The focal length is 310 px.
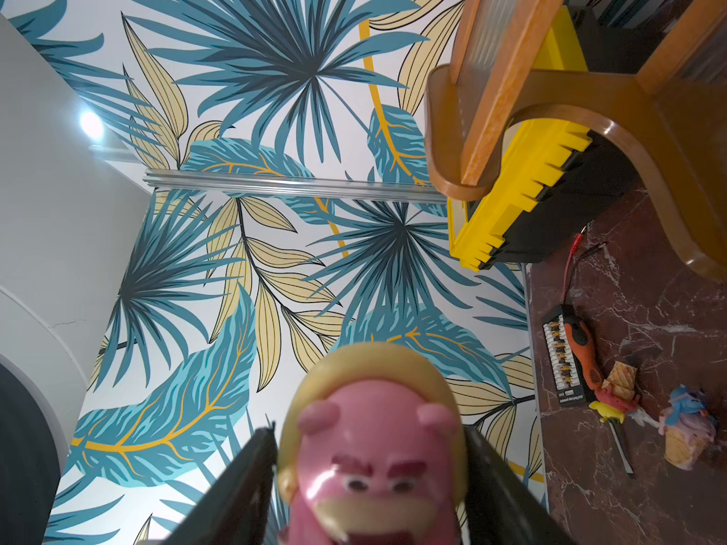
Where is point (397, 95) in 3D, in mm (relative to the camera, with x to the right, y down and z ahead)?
(61, -300, 551)

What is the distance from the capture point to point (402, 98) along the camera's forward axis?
1.822 feet

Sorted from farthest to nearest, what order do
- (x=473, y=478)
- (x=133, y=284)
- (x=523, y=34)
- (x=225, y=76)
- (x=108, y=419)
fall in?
(x=133, y=284) > (x=108, y=419) > (x=225, y=76) > (x=523, y=34) > (x=473, y=478)

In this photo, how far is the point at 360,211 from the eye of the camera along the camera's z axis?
0.81 m

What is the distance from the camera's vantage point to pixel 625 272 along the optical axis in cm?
40.9

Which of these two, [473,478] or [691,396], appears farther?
[691,396]

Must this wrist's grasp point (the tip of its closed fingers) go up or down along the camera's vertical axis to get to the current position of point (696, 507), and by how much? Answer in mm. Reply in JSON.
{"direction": "down", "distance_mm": 172}

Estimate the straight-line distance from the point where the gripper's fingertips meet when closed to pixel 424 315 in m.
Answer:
0.65

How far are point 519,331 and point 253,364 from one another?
0.62 m

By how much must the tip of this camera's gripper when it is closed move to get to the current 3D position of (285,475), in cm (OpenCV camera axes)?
(-2.0, -0.2, -1.8)

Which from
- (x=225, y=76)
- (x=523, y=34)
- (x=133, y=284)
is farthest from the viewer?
(x=133, y=284)

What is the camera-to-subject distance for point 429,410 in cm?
7.1

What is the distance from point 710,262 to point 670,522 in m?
0.35

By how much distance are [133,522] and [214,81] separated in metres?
0.80

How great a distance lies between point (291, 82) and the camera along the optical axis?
54.4cm

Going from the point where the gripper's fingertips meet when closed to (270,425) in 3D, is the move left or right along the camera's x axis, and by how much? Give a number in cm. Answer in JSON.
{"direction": "left", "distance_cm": 20.0}

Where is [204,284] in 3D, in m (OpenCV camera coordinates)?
(-0.386, 0.026, 0.742)

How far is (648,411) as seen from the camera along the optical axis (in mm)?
367

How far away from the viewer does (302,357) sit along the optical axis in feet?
2.29

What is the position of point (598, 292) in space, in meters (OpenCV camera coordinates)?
(0.350, 0.028, 0.455)

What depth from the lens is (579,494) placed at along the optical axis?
47.2cm

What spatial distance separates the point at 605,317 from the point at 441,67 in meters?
0.41

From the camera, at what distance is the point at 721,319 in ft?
0.97

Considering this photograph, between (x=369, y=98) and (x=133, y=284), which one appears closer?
(x=369, y=98)

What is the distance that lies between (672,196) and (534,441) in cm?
63.6

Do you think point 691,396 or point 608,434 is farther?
point 608,434

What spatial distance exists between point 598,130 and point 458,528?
23.8 centimetres
